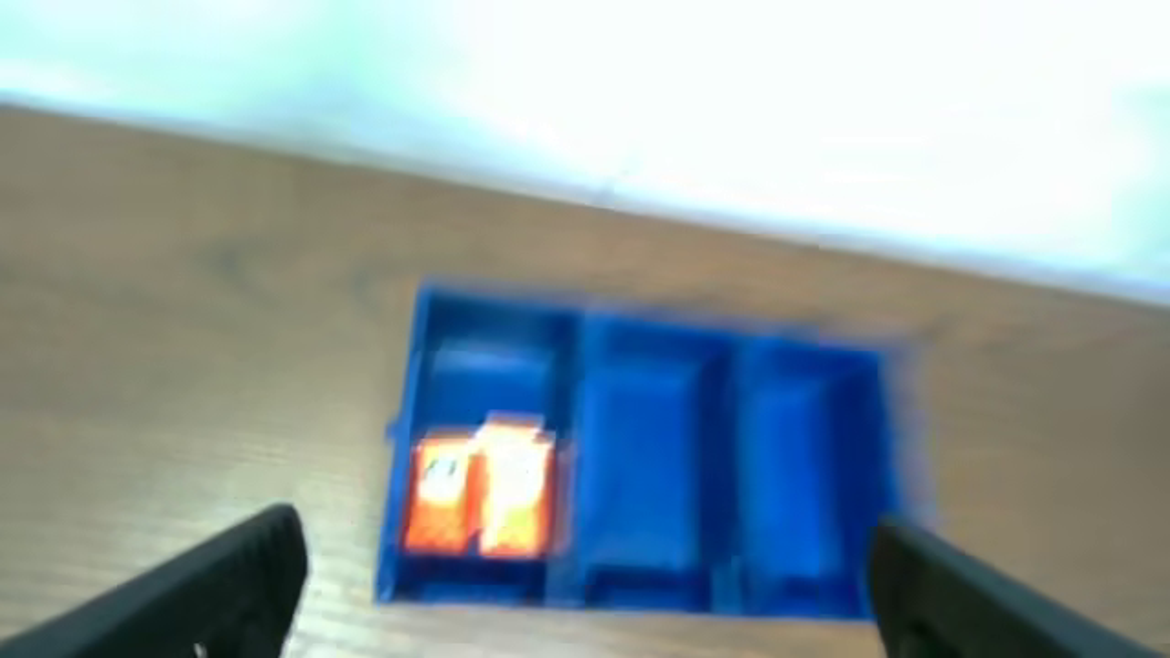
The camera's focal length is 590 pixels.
End to end, the tray spans about 295 millimeters.
The real-world width of the tray is close to 173 millimeters.
